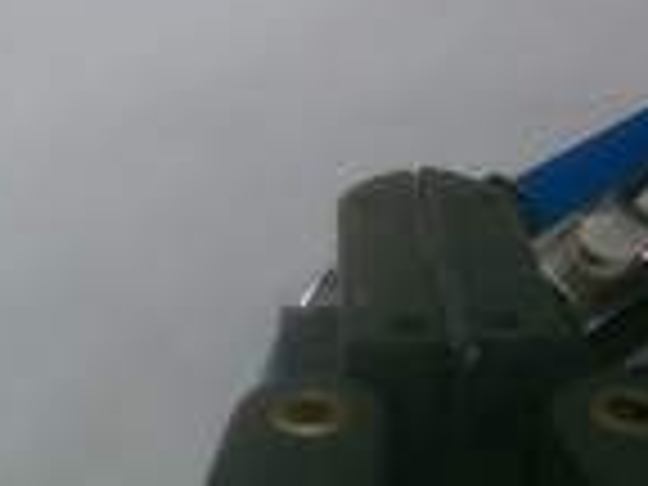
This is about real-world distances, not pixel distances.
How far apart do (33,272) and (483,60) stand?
0.313 feet

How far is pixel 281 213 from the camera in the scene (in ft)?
0.537

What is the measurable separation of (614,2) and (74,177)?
11.8 centimetres

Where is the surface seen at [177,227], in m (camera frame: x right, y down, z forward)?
(-0.024, -0.003, 0.161)

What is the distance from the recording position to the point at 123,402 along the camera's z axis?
0.139 m

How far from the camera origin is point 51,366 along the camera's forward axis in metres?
0.143

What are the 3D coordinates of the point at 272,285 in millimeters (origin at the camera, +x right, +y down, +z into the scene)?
(-8, 7, 153)

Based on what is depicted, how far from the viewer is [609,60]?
19.2 centimetres

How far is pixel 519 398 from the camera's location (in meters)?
0.061

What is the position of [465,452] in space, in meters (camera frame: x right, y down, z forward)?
(0.009, 0.013, 0.062)

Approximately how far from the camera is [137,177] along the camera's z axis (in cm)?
16.9

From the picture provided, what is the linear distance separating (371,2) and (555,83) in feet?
0.144

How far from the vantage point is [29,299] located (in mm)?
151

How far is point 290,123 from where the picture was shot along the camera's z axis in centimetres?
17.9

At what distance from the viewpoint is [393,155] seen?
6.82 inches

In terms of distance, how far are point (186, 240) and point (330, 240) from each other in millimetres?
24
